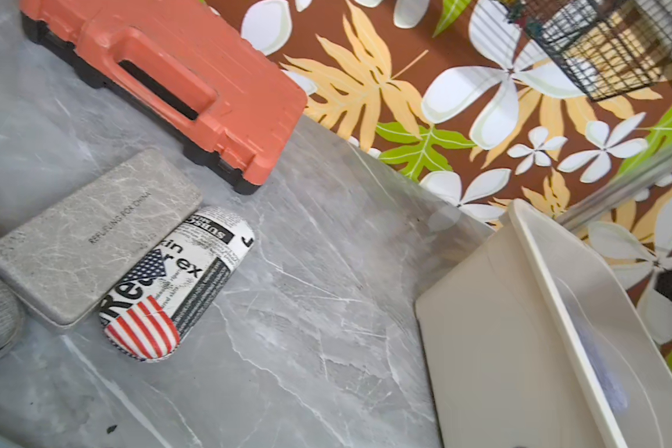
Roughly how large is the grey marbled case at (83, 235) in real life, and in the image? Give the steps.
True span ≈ 15.6 cm
Edges: (20, 298), (163, 159)
Span in the image = √((163 - 20)² + (298 - 159)²) = 199 px
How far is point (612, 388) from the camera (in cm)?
42.1
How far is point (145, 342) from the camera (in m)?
0.268
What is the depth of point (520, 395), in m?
0.350
